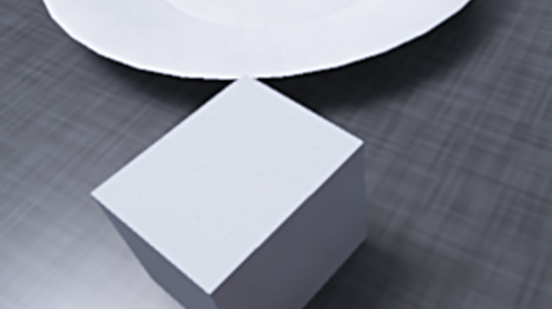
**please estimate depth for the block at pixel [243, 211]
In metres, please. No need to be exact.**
Maybe 0.11 m.

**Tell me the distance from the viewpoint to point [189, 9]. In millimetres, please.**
Estimated at 216 mm.

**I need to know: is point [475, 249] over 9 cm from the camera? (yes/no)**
Yes

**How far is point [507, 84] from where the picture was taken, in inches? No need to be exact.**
Approximately 7 in.

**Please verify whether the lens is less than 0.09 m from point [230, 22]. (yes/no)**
No

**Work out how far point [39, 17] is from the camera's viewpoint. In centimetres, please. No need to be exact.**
It's 23 cm away.

